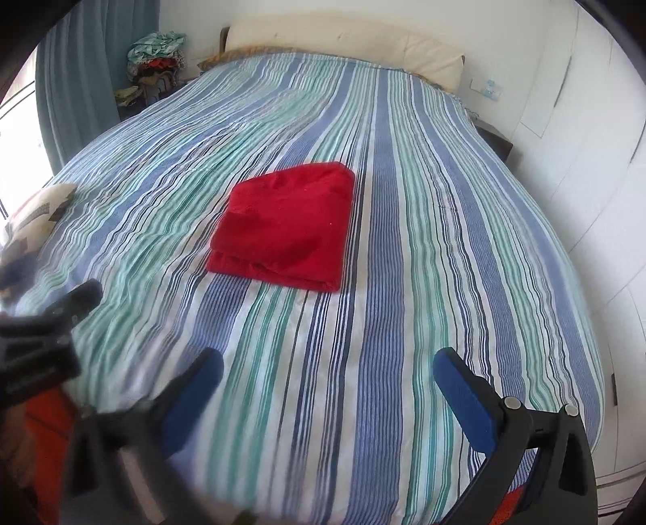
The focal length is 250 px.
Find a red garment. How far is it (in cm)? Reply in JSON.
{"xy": [281, 230], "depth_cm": 31.3}
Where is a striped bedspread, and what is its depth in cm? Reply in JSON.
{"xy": [328, 420], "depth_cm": 21.6}
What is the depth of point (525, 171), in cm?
129.9
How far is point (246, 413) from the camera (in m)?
0.21
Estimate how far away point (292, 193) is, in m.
0.39
